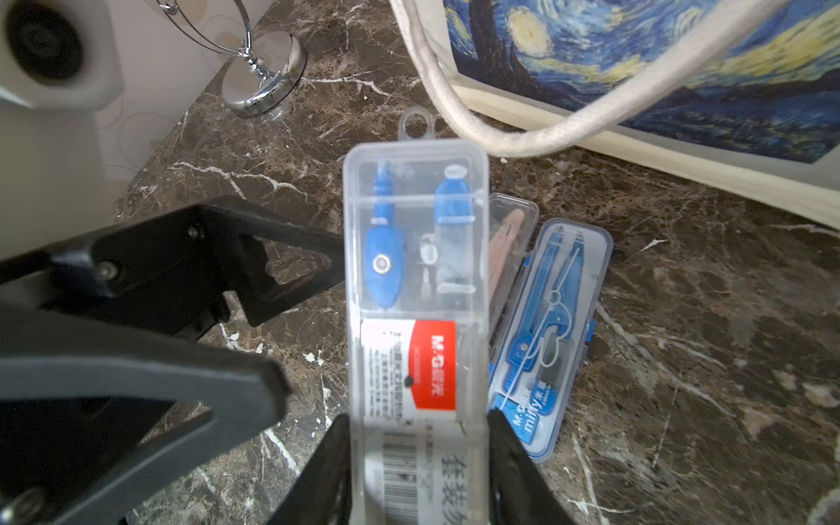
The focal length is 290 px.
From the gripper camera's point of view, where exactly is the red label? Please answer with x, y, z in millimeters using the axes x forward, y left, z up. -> (80, -4, -28)
